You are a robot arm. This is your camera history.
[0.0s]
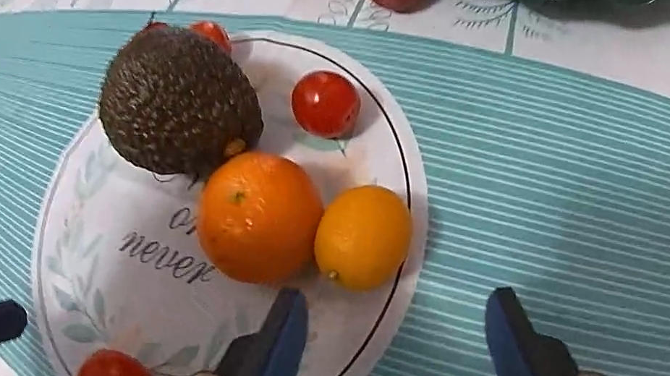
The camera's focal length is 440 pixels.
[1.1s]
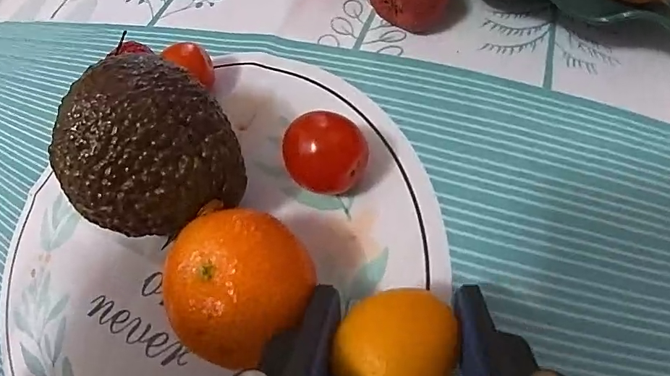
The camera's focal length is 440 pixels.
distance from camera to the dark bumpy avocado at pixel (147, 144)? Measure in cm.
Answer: Somewhere near 11.3 centimeters.
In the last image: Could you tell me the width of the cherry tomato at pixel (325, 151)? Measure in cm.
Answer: About 2.9 centimeters.
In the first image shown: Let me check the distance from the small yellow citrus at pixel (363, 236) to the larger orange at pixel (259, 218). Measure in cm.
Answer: About 3.4 centimeters.
